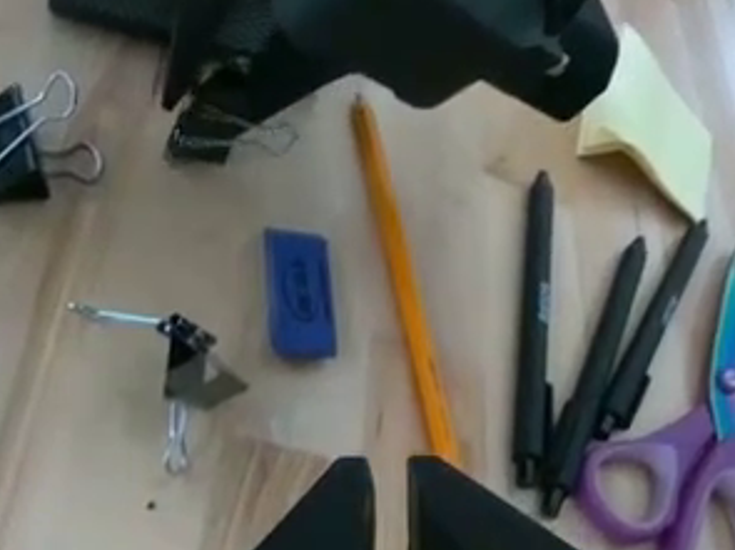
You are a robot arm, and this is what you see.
depth reading for the orange pencil at [402, 270] = 28.6 centimeters
the blue eraser at [300, 292] camera distance = 25.9 centimeters
the point at [472, 182] vs the point at [379, 513] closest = the point at [379, 513]
